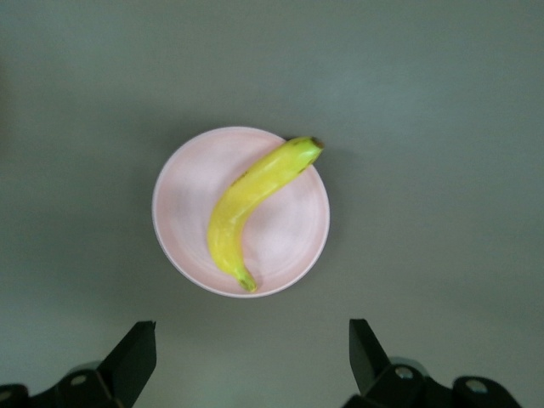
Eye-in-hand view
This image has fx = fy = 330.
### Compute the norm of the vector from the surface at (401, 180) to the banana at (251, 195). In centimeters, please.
16.4

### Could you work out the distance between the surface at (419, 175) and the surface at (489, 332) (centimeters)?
22.2

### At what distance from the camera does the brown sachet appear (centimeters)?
Not in frame

